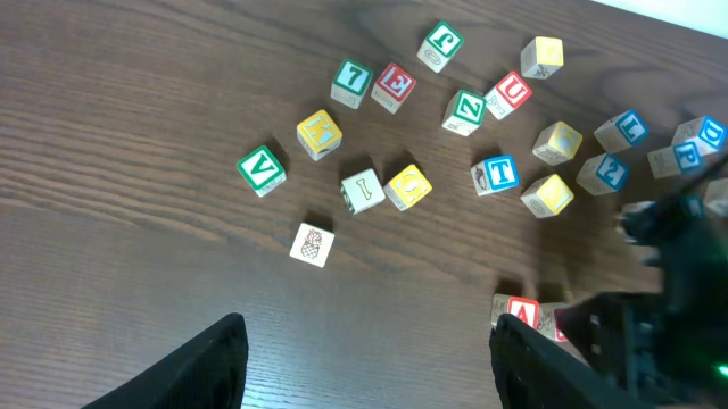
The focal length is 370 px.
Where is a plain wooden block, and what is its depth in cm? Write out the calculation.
Location: (557, 145)
Opposite edges: (545, 162), (569, 126)
Apparent size = √((569 - 545)² + (162 - 126)²) = 43 px
Physical size ≈ 4.1 cm
Depth = focal length · physical size / apparent size = 370 · 4.1 / 43 = 35.3 cm
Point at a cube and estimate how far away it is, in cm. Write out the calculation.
Location: (262, 169)
Opposite edges: (250, 155), (274, 186)
Apparent size = √((274 - 250)² + (186 - 155)²) = 39 px
Physical size ≈ 3.3 cm
Depth = focal length · physical size / apparent size = 370 · 3.3 / 39 = 31.3 cm
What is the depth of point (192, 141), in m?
0.338
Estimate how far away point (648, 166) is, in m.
0.411
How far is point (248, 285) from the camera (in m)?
0.327
